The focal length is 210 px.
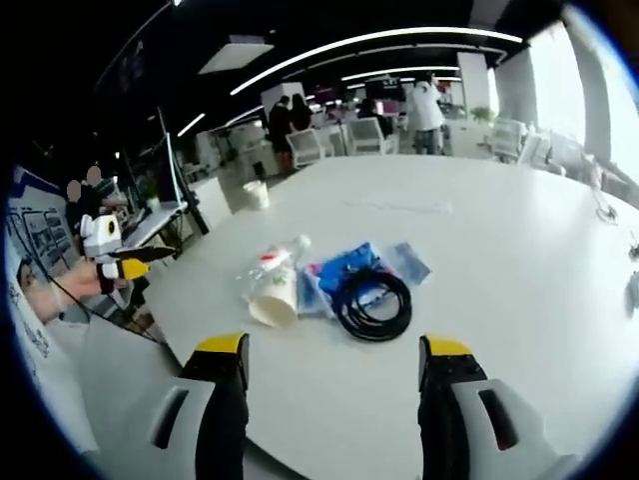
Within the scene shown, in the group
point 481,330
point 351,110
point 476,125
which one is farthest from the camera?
point 351,110

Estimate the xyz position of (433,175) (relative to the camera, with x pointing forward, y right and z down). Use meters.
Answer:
(0.685, 0.376, -0.252)

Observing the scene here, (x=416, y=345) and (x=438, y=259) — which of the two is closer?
(x=416, y=345)

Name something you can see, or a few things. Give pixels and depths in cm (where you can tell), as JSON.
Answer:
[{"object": "blue packet", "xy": [348, 268], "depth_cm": 32.9}, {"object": "paper cup", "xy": [274, 300], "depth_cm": 28.2}, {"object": "coiled black cable", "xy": [373, 305]}, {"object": "clear water bottle", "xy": [273, 261]}]

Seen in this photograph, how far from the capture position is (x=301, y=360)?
25.6 cm

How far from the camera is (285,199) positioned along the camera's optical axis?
2.496 feet

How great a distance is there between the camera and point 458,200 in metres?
0.509

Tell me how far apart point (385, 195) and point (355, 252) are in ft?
1.004

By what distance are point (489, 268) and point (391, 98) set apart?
11.023 feet

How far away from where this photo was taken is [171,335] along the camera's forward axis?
31.6cm

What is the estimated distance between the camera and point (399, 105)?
2663 mm

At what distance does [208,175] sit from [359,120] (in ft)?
12.175

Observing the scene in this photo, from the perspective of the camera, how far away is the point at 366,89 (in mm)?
2713

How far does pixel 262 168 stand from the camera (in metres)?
4.304

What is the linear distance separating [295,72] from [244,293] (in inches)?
218.54

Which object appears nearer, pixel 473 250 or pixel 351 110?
pixel 473 250

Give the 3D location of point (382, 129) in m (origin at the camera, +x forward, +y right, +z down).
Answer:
(2.497, 0.694, -1.542)

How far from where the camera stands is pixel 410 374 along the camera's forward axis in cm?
20.7
